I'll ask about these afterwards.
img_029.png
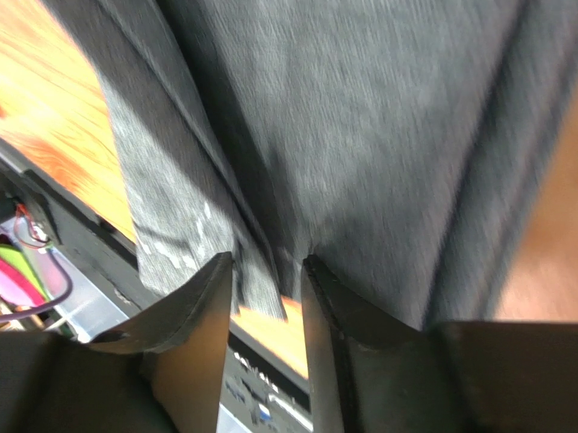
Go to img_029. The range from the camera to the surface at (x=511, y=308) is 0.114 m.
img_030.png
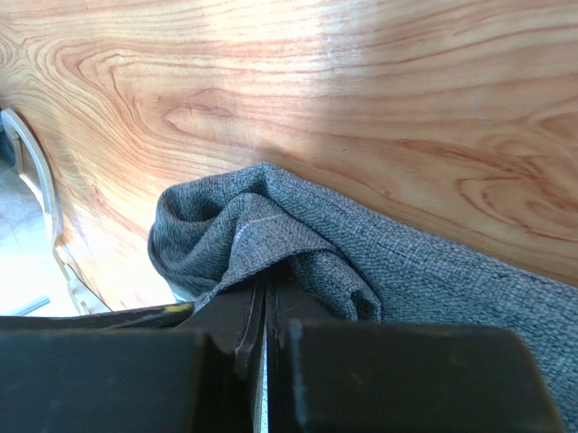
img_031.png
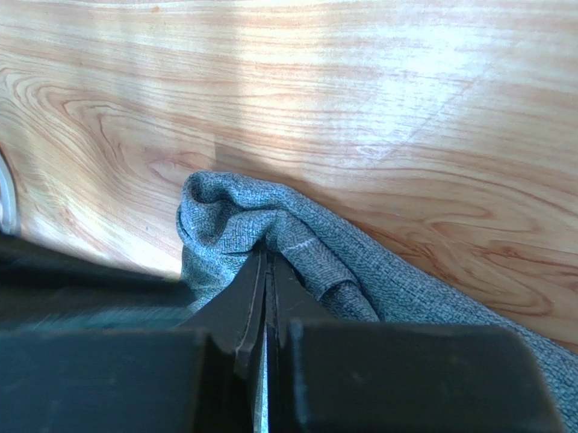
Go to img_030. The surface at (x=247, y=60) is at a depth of 0.119 m.
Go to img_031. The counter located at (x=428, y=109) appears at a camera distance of 0.100 m.
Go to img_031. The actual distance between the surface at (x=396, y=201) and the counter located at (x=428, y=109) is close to 0.029 m.
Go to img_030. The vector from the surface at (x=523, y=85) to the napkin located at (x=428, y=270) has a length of 0.046 m.
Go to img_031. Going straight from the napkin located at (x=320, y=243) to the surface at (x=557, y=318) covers 0.067 m.
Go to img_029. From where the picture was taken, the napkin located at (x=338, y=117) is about 0.111 m away.
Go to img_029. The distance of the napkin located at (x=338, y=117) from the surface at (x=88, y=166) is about 0.226 m.
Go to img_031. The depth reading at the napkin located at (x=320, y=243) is 0.130 m.
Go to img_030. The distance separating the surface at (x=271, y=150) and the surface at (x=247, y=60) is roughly 0.029 m.
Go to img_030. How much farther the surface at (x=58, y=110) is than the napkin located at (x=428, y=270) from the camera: 0.167 m.
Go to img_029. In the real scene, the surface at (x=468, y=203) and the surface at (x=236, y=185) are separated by 0.083 m, point to point.
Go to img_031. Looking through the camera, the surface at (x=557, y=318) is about 0.104 m away.
